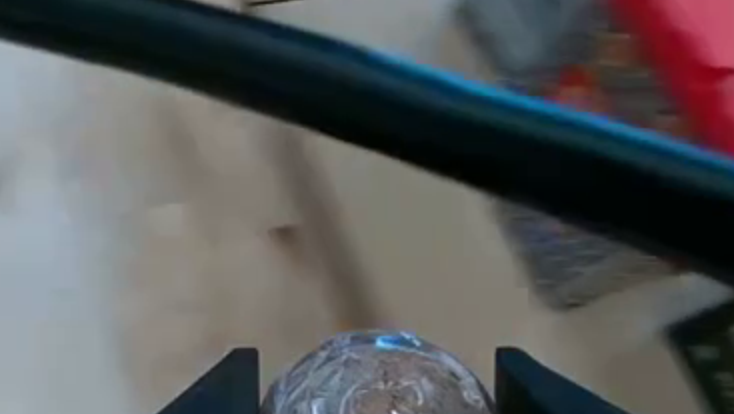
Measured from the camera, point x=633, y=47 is 15.3 centimetres away.
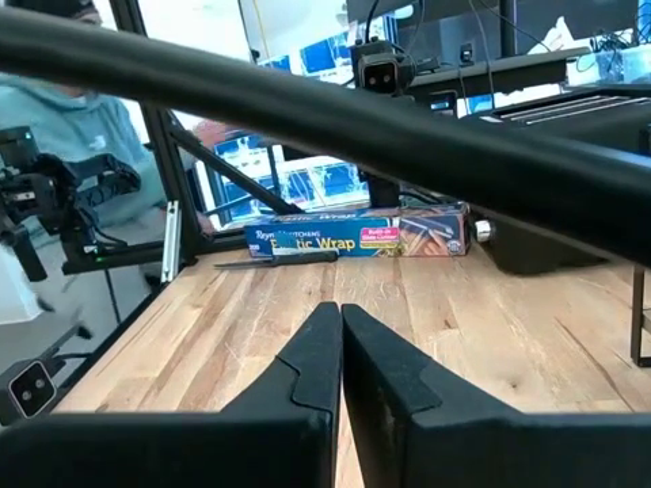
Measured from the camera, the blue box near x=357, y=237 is 65.0 centimetres away.
